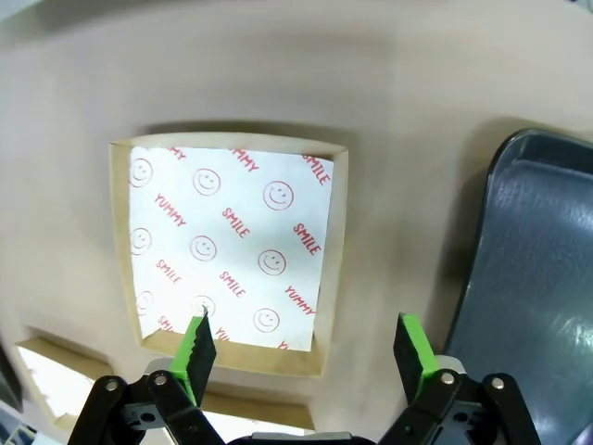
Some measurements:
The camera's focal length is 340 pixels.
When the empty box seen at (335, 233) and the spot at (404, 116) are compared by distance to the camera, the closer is the spot at (404, 116).
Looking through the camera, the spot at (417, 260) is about 8 in away.
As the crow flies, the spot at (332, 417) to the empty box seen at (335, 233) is 7 in.
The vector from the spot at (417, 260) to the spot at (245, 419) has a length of 7 in.
